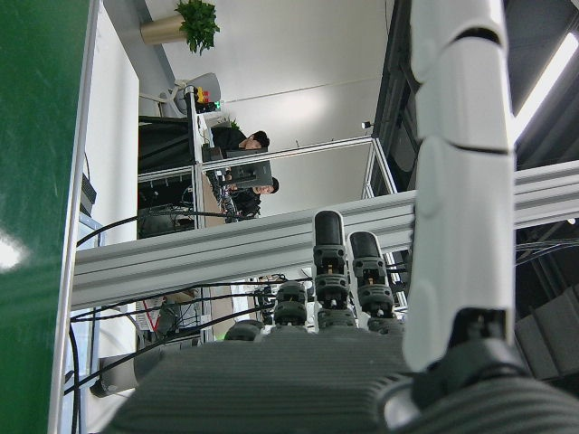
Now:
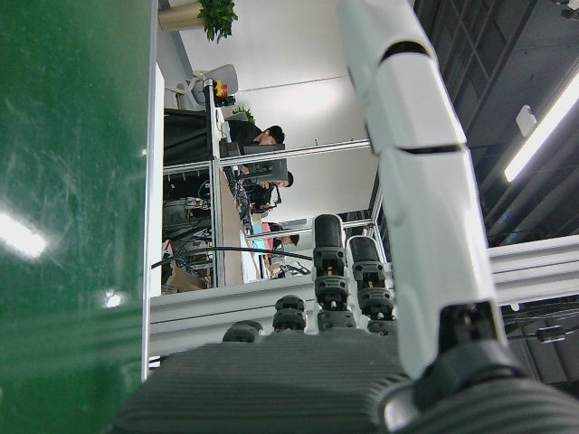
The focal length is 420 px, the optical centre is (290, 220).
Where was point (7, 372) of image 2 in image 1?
out of view
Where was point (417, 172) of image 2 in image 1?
moved
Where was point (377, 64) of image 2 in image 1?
moved
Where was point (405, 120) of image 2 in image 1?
moved
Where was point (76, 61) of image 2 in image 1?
out of view
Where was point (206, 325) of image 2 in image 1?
[150, 273]
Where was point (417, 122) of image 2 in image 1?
moved
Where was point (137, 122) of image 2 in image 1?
[66, 59]
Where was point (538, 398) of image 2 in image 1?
on the gripper
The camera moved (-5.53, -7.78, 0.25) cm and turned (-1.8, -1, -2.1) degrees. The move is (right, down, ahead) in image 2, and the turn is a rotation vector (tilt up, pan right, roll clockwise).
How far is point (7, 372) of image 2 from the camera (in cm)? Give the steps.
In image 1: out of view, so can't triangulate
Estimated depth ≈ 16.3 cm
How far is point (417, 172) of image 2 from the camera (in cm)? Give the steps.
In image 1: it moved, so can't triangulate
Estimated depth ≈ 8.2 cm
